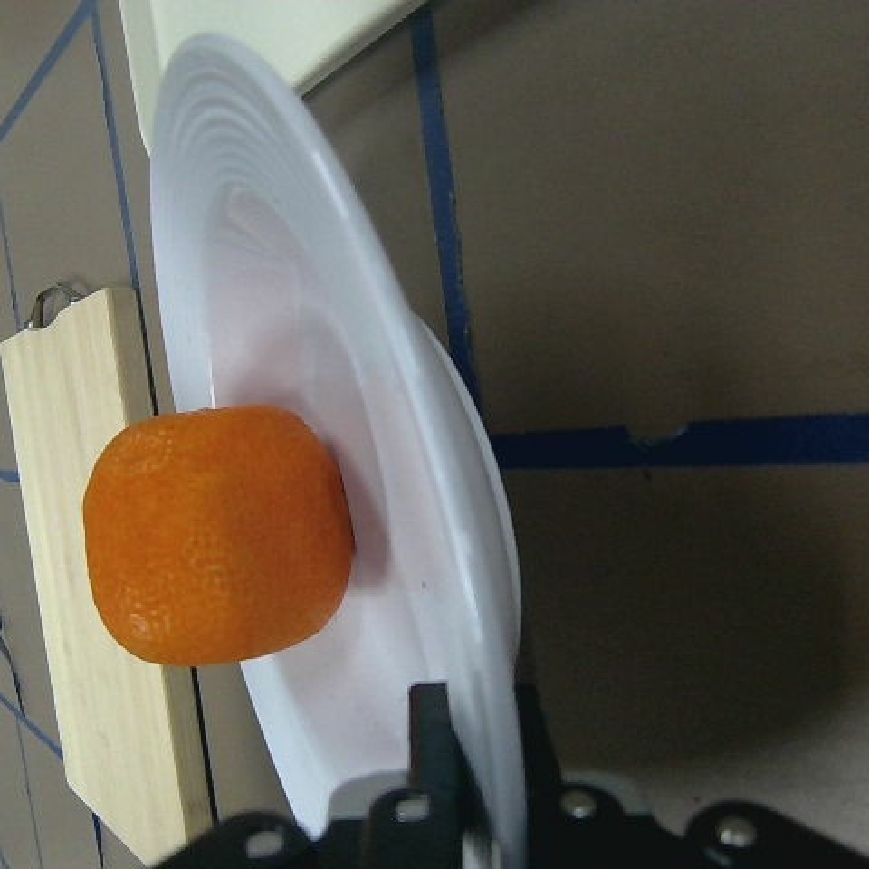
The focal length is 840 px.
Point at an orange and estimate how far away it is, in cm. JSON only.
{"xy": [218, 533], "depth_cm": 18.7}
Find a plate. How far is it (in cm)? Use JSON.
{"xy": [286, 312], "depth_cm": 22.6}
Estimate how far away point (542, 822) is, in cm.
11.1
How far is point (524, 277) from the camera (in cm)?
21.2
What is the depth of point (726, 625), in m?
0.180
